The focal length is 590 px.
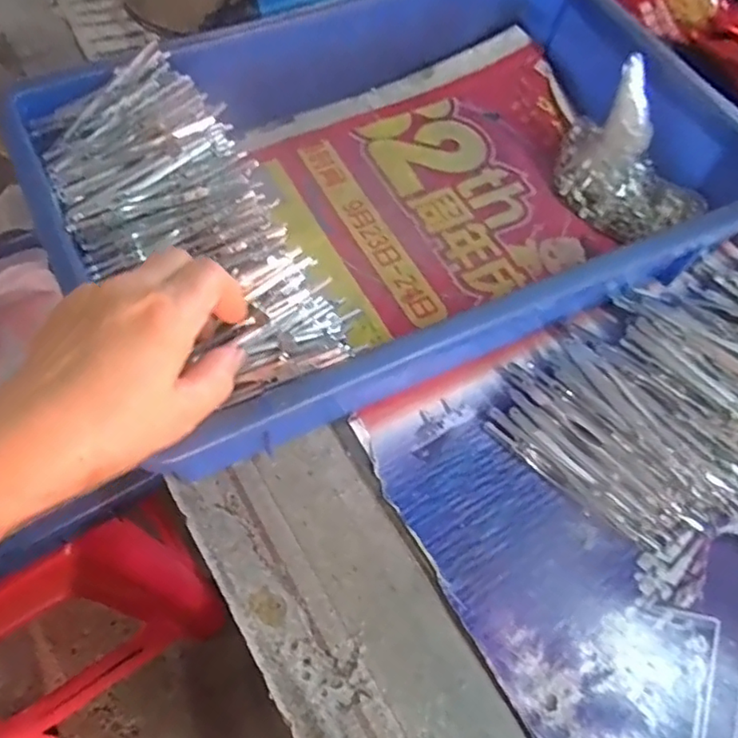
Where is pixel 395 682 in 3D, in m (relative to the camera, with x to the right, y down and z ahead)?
(0.014, 0.161, 0.289)

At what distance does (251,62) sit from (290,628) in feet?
1.279

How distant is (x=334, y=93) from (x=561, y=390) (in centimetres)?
30.4

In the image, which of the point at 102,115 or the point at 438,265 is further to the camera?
the point at 438,265

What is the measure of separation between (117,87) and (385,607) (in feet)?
1.170

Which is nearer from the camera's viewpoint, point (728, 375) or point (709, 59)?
point (728, 375)

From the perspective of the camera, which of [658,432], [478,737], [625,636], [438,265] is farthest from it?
[438,265]

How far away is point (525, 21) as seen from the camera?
0.533 m

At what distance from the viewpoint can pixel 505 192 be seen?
1.551ft

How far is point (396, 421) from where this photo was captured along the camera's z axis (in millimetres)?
367

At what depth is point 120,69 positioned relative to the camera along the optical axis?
1.253 feet

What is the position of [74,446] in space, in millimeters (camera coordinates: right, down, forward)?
(-112, 29, 212)

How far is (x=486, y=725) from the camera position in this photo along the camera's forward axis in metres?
0.284

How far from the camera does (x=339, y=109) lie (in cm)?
50.0

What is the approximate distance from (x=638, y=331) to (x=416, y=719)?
0.264 m

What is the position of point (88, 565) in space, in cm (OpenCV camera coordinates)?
(-25.6, 17.9, 49.8)

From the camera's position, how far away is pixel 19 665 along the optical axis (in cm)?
83.1

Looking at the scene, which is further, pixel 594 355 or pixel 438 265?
pixel 438 265

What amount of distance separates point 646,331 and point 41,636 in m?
0.954

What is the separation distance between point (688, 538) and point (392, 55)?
0.416 m

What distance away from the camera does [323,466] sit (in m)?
0.348

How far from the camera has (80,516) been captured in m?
0.411

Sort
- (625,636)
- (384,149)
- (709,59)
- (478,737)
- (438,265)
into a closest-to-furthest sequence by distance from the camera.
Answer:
(478,737)
(625,636)
(438,265)
(384,149)
(709,59)
